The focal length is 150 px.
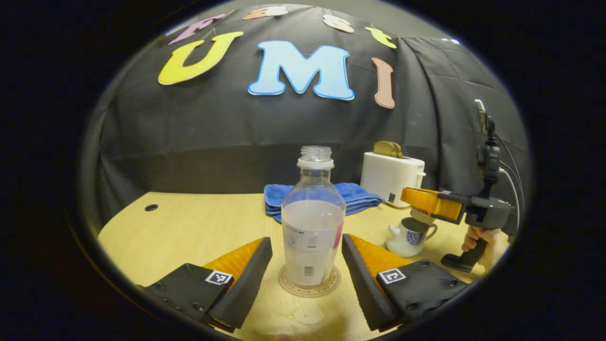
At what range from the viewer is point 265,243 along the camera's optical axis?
0.126m

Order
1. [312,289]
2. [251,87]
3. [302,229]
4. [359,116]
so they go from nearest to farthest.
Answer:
1. [302,229]
2. [312,289]
3. [251,87]
4. [359,116]

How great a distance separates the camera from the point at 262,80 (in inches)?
14.92

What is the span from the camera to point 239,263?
0.087 m

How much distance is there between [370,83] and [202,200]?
0.799 metres

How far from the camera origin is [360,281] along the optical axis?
0.237ft

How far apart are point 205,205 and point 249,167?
0.203m

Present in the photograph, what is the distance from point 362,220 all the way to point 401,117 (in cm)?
52.8

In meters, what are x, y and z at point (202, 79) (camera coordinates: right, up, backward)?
(-0.357, 0.381, -0.331)

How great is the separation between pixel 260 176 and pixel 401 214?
0.465m

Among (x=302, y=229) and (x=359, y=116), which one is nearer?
(x=302, y=229)

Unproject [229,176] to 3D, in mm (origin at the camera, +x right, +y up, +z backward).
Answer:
(-246, -5, -453)

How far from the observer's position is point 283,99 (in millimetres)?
413

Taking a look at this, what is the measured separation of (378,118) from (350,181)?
0.303 m

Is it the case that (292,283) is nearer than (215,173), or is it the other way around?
(292,283)

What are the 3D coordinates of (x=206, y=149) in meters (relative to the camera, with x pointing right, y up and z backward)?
(-0.315, 0.092, -0.405)

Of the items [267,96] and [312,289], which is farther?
[267,96]

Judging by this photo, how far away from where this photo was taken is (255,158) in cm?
45.2

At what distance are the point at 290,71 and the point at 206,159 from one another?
43.1 centimetres

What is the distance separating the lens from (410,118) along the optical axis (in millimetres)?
525

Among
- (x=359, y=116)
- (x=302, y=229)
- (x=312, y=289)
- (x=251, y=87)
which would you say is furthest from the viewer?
(x=359, y=116)

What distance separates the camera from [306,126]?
0.451 m

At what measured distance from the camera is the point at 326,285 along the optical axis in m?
0.155
